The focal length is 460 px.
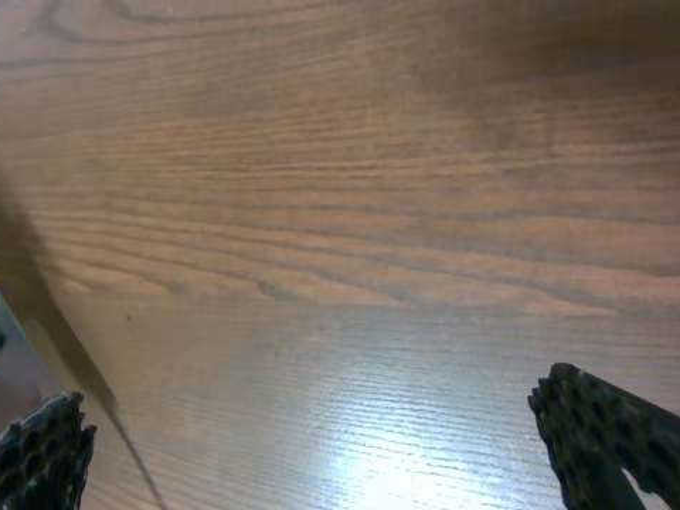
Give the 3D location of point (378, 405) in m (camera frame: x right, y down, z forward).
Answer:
(0.023, 0.093, 0.288)

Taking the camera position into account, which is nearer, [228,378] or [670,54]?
[670,54]

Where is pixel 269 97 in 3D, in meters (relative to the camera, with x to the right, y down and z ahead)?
(-0.050, -0.112, 0.321)

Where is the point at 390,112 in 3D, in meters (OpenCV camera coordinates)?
(0.031, -0.089, 0.292)

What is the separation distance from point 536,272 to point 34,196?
41.9 cm

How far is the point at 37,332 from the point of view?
1.287ft

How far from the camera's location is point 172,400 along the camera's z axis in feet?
1.116

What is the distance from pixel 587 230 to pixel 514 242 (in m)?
0.035

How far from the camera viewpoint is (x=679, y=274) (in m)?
0.242

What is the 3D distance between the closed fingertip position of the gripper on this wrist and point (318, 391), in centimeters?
21.5

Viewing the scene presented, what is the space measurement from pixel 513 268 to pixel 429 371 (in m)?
0.076

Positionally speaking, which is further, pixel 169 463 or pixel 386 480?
pixel 169 463

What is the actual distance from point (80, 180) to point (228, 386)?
0.224 m

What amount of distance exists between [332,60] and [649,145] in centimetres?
18.7

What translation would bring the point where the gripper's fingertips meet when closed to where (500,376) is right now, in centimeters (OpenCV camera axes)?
(9.9, 3.3, 17.3)

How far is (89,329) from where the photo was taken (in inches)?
14.61

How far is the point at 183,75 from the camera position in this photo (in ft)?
1.138

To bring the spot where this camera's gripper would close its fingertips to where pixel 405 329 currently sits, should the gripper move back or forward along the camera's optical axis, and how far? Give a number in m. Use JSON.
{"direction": "forward", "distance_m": 0.190}

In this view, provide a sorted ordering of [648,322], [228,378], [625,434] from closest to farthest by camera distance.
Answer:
[625,434] < [648,322] < [228,378]

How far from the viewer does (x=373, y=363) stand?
0.954ft

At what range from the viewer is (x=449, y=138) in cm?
28.0

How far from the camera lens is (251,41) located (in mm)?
327

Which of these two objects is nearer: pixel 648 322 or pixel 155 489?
pixel 648 322

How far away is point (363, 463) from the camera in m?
0.291

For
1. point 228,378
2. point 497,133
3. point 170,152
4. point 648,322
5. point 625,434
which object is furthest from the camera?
point 170,152

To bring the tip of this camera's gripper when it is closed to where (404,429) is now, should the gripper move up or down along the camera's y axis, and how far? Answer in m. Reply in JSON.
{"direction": "down", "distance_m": 0.071}

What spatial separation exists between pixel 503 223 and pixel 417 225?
1.89 inches
